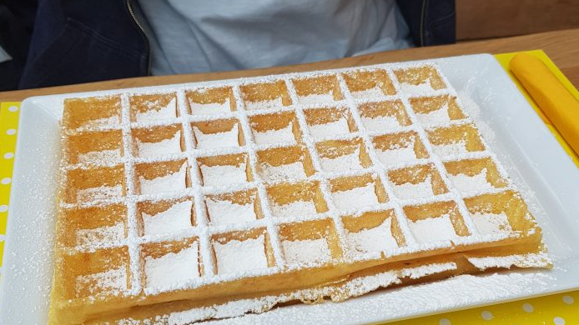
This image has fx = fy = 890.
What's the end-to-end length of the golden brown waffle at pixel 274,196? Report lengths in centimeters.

16.5

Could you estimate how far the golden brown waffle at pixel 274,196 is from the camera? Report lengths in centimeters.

33.0

